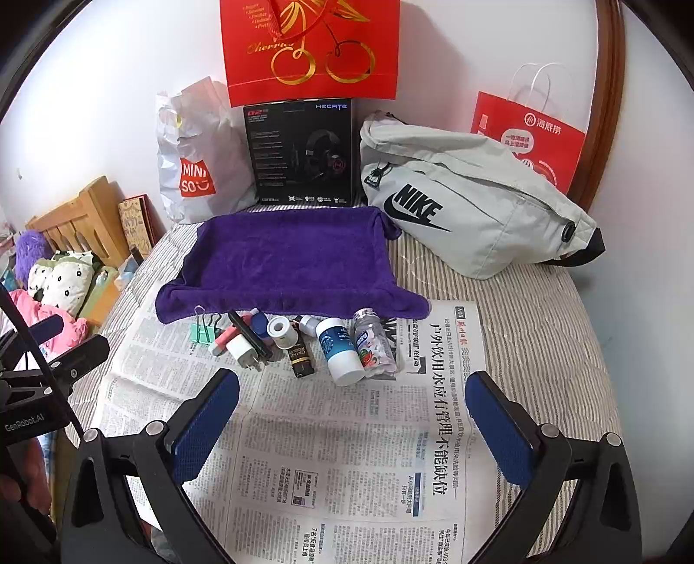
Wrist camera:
[request] Scanning sideways across the image, starting from which edge, right or left, would the bag near (459, 192) turn up later?
[reply] left
[request] Which half of the photo would you search to find the bag near (459, 192), right or left?
[reply] right
